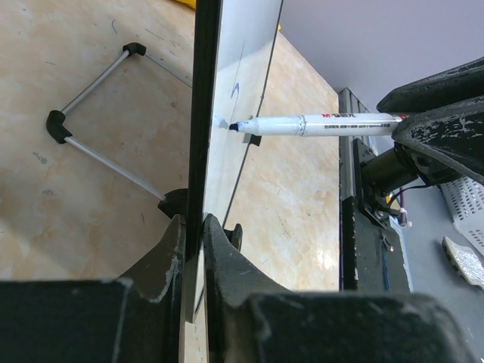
Prompt: Which direction, left or right, aligns the end effector with the white marker?
Response: Right

Prompt: From where this photo was taken, how far away is the white marker?
Response: 141 mm

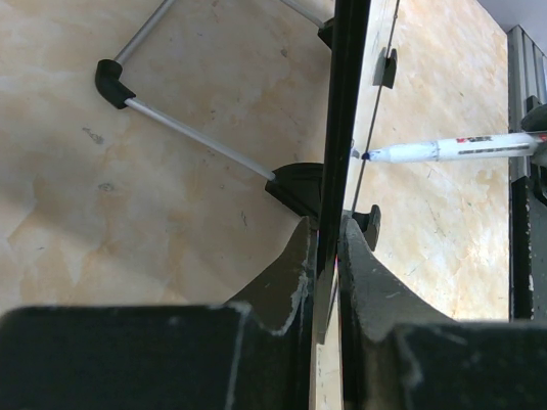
Prompt: Which direction, left or right, aligns the end effector with the white marker?
Response: Right

Prompt: From where this photo was taken, how far away is the white marker?
Response: 187 mm

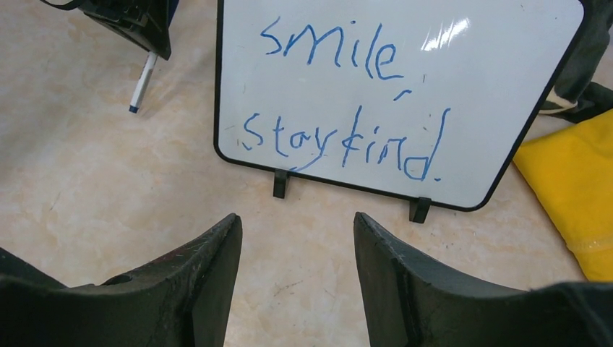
Prompt: Which direction, left or right, aligns the end effector with the white marker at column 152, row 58?
Response: Left

Prompt: From where this photo was taken, how far away is the white marker?
Response: 353 mm

